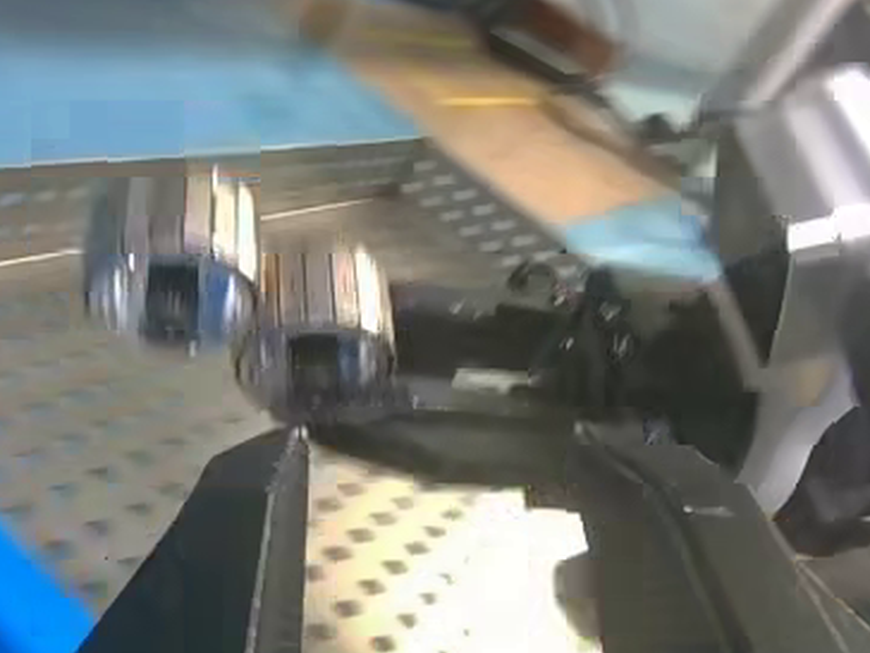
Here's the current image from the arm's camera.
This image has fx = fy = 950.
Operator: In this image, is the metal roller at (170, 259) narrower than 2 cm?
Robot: No.
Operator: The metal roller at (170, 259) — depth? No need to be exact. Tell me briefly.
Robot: 17 cm, roughly.
